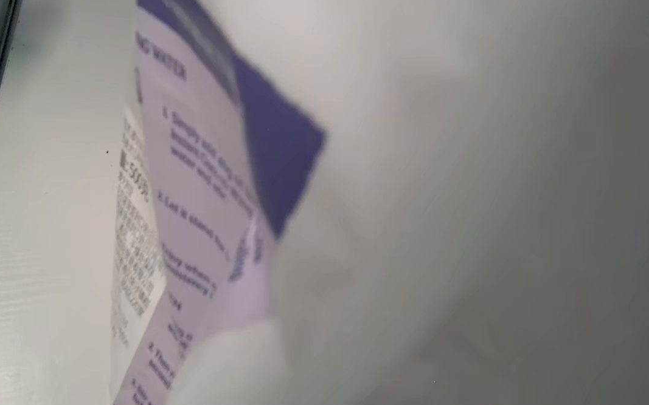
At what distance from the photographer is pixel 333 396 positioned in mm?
107

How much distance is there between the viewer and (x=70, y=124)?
27.4 cm

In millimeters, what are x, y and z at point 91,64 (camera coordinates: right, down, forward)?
(-202, -111, 318)

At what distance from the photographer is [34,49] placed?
0.308 meters

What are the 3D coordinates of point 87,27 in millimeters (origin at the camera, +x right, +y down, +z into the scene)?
(-226, -156, 346)

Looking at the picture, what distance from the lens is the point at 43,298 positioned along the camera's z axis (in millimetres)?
202

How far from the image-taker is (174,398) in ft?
0.201

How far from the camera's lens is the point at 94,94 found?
29.8cm

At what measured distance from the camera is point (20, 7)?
339 mm

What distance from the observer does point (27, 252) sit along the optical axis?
0.697ft

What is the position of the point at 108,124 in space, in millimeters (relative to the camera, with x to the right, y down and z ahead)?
(-164, -55, 284)

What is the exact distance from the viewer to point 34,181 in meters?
0.238
